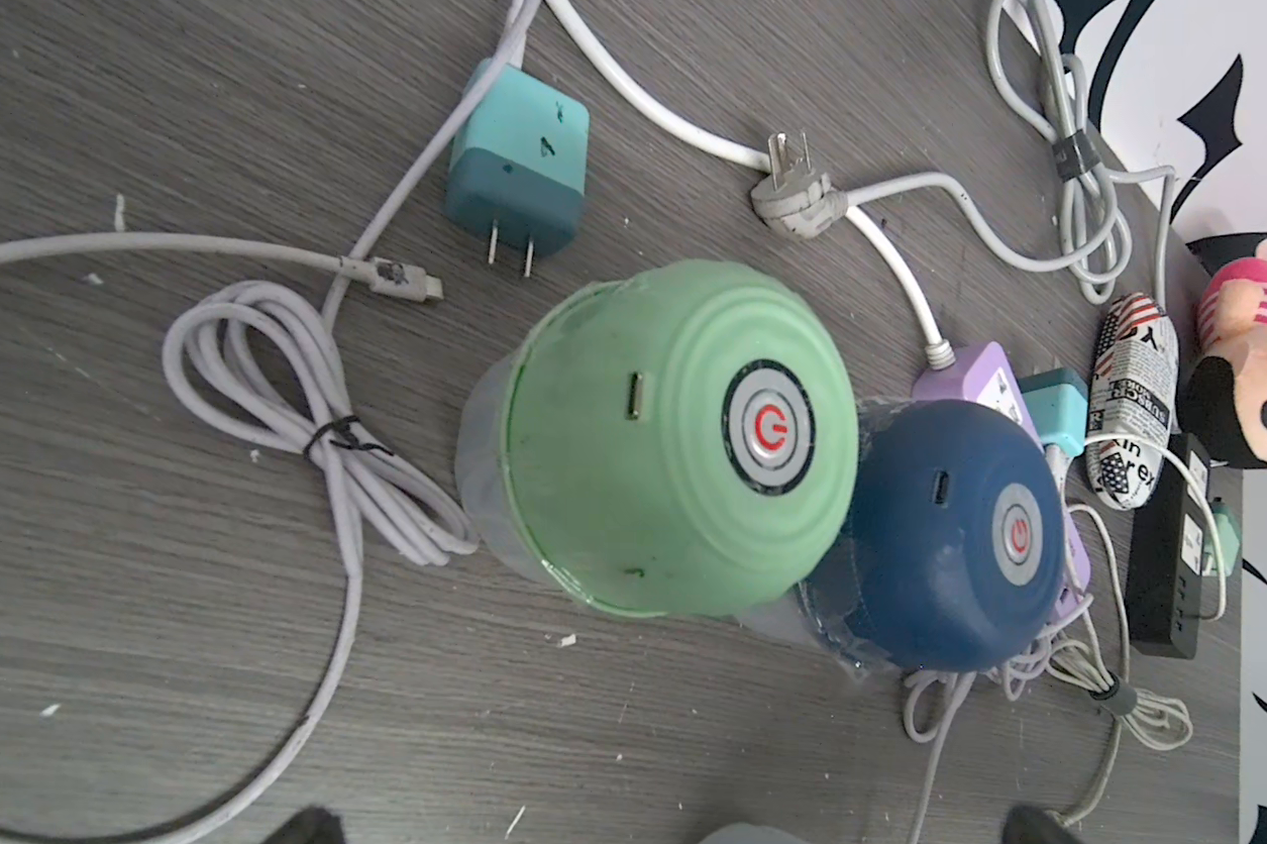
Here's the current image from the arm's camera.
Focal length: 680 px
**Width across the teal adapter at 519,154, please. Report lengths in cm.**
Around 4.4 centimeters, I'd say.

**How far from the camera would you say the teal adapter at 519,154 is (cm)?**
21.7 centimeters from the camera.

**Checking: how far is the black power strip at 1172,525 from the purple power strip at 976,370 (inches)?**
About 10.9 inches apart.

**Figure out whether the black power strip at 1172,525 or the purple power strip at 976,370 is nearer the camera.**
The purple power strip is nearer the lens.

